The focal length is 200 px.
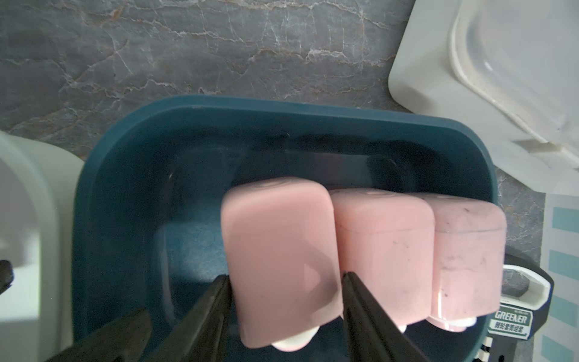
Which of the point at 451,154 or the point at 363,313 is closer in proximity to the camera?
the point at 363,313

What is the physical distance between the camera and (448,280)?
0.12 metres

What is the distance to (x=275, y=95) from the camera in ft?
0.55

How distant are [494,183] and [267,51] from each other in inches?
7.46

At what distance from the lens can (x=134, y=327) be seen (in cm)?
8.8

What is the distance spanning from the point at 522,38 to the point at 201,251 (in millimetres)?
229

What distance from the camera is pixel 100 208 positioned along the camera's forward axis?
0.09 meters

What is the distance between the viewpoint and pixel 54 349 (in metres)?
0.08

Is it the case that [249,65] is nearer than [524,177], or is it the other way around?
[249,65]

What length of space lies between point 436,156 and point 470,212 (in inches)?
2.31

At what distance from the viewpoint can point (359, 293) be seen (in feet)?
0.26

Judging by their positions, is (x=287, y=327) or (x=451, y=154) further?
(x=451, y=154)

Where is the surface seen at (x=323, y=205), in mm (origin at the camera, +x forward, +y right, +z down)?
(93, 18, 13)

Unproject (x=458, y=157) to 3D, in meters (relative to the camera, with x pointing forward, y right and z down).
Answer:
(0.148, 0.127, -0.012)

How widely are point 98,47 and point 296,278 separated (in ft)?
0.61

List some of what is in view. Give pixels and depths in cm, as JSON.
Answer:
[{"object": "end sharpener", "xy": [276, 248], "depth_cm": 8.8}]

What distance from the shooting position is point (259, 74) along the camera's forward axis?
0.16 m

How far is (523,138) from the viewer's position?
162mm
